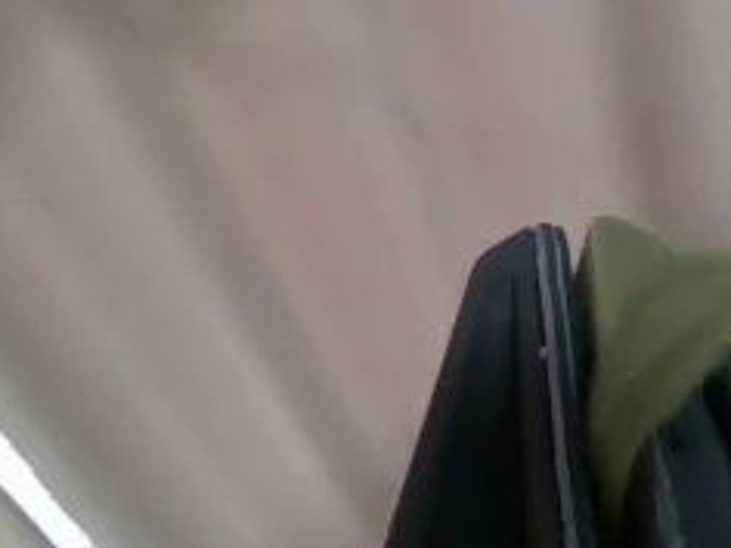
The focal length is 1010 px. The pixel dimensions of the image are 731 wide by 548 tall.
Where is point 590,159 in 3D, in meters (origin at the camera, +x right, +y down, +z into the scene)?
(0.222, -0.113, 0.979)

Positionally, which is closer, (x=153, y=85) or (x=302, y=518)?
(x=153, y=85)

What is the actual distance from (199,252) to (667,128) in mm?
496

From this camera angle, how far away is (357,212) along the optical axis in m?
0.881

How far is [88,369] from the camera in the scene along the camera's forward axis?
82.2cm

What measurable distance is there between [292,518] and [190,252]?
31.0cm

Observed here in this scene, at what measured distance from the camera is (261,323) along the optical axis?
0.879 meters

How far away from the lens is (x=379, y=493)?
1.029 meters

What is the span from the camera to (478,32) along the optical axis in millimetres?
863

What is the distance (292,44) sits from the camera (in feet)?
2.596

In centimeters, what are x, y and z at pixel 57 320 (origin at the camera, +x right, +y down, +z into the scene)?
(-22.9, 3.6, 79.3)

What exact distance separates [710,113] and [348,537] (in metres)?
0.580

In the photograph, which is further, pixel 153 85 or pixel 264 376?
pixel 264 376

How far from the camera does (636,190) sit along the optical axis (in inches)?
40.46

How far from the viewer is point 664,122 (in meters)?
1.006

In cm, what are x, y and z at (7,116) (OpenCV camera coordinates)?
(-23.8, -10.6, 71.8)

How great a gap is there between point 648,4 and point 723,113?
17.3 centimetres

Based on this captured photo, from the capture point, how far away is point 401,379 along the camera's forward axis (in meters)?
0.979

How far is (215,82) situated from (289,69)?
0.060 metres

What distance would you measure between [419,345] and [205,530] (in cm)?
26.1
